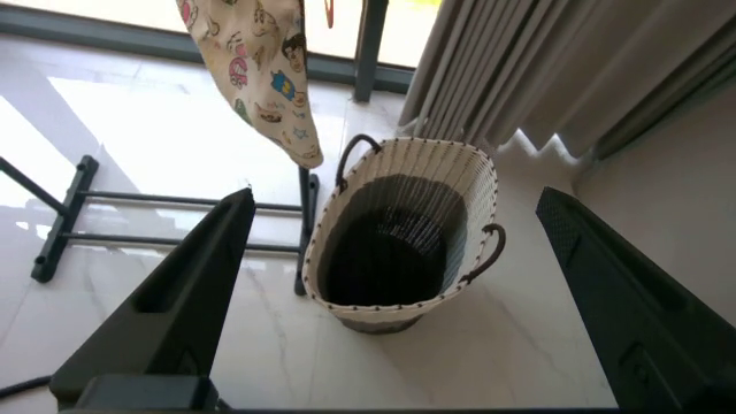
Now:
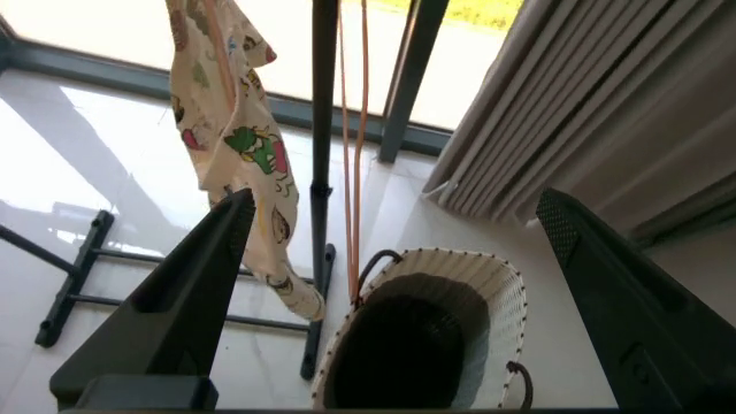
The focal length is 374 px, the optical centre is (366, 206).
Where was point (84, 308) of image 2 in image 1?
[77, 245]
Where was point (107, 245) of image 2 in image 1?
[95, 187]
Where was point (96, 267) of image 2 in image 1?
[85, 207]
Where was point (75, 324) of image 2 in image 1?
[69, 261]
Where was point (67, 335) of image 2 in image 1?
[62, 270]
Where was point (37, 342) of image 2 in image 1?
[33, 276]
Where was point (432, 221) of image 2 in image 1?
hidden
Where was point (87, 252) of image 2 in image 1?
[75, 194]
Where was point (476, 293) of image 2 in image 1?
[453, 191]
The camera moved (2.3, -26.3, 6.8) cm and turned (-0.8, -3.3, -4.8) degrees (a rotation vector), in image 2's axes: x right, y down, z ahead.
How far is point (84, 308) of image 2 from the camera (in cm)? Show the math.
Same point in image 1: (77, 245)
Lens distortion: small
Without the rotation = (77, 245) rotated by (0.8, 3.3, 4.8) degrees = (108, 216)
Parallax in y = 216 − 308 = -92 px
Pixels from centre = 216 − 206 = 10 px
Depth = (focal length × move down − pixels from centre × move ahead) / parallax = (374 × (-26.3) − 10 × 6.8) / (-92) = (-9836.2 − 68) / (-92) = -9904.2 / (-92) = 107.7 cm
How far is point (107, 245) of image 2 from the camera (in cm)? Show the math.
Same point in image 1: (95, 187)
Lens distortion: small
Without the rotation = (95, 187) rotated by (0.8, 3.3, 4.8) degrees = (129, 162)
Parallax in y = 162 − 245 = -83 px
Pixels from centre = 162 − 206 = -44 px
Depth = (focal length × move down − pixels from centre × move ahead) / parallax = (374 × (-26.3) − (-44) × 6.8) / (-83) = (-9836.2 − (-299.2)) / (-83) = -9537 / (-83) = 114.9 cm
